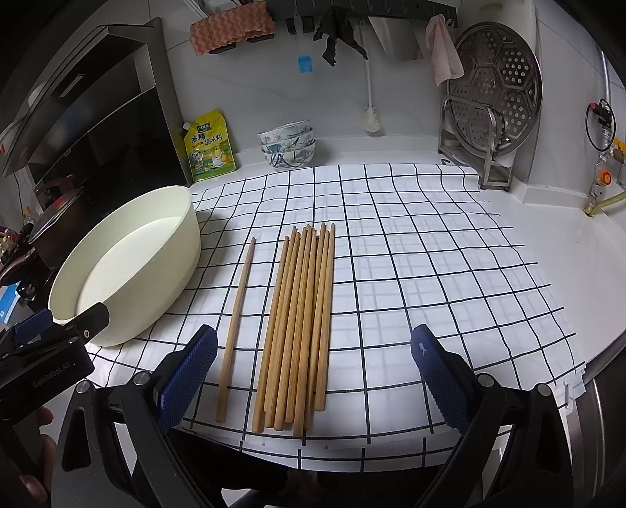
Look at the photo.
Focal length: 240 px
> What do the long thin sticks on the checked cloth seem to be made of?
They seem to be made of wood.
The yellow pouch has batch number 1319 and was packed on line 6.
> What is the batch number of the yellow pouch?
Batch number 1319
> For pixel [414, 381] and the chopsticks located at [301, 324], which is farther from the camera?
The chopsticks located at [301, 324] is deeper.
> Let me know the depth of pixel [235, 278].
About 0.278 m from the camera.
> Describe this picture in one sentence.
Two dark gripper arms with blue pads reach over a kitchen counter covered by a white cloth with black grid lines, where several long wooden sticks lie near a large cream basin, a yellow pouch and some stacked bowls.
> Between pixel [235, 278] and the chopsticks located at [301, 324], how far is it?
~0.109 m
